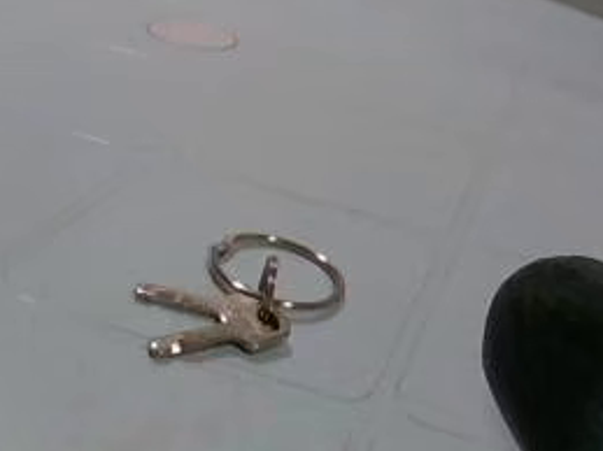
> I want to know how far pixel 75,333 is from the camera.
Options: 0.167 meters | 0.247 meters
0.247 meters
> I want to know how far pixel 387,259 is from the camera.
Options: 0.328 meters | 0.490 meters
0.328 meters
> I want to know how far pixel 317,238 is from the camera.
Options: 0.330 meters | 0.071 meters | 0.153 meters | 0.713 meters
0.330 meters
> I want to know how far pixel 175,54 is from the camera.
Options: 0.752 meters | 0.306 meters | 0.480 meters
0.480 meters
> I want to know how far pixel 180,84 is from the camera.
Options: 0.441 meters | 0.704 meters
0.441 meters
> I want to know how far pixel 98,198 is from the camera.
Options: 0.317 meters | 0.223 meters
0.317 meters
